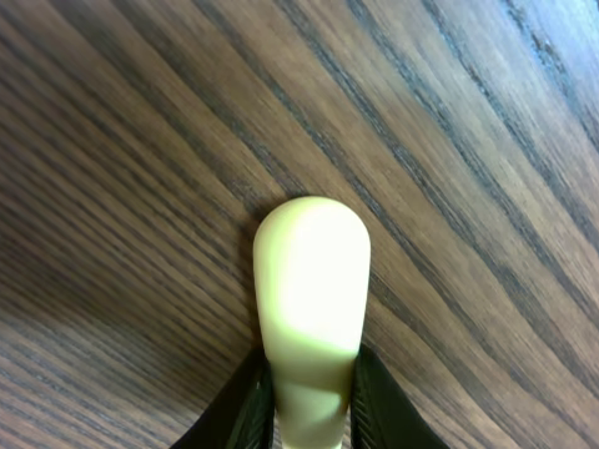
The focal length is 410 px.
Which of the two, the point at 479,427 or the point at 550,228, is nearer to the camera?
the point at 550,228

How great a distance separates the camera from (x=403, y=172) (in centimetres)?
7.6

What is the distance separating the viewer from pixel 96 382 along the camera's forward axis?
0.099m

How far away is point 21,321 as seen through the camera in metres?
0.091

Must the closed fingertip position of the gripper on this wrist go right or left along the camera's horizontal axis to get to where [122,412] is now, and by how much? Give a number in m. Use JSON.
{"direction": "left", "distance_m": 0.047}

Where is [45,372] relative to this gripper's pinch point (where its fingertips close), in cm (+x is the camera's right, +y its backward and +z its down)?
(-6.2, -0.3, 0.1)

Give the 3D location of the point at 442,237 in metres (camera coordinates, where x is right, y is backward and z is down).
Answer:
(0.029, -0.082, 0.003)

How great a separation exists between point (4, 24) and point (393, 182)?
0.232ft

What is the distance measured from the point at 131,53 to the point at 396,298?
0.228 ft

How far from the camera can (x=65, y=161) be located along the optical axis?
75 mm

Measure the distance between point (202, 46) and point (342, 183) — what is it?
0.034 meters

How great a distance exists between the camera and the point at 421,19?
6.5cm

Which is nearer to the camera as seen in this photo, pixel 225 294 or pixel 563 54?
pixel 563 54

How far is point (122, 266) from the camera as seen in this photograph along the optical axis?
8.5cm

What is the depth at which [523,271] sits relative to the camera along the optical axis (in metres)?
0.086

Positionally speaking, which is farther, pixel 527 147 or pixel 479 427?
pixel 479 427

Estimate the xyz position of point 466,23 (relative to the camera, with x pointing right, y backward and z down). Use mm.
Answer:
(27, -65, -33)

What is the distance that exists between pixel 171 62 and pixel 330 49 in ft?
0.087

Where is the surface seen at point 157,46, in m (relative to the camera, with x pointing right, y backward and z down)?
(-0.023, -0.067, -0.029)

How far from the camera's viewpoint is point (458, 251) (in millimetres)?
83

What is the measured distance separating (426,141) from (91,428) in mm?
108

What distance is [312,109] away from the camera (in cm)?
7.1

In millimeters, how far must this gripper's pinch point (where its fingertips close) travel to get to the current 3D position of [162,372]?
34

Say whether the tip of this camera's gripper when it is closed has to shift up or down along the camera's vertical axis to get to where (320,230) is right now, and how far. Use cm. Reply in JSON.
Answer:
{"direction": "up", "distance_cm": 3.3}

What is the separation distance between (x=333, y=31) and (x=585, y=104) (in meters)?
0.047
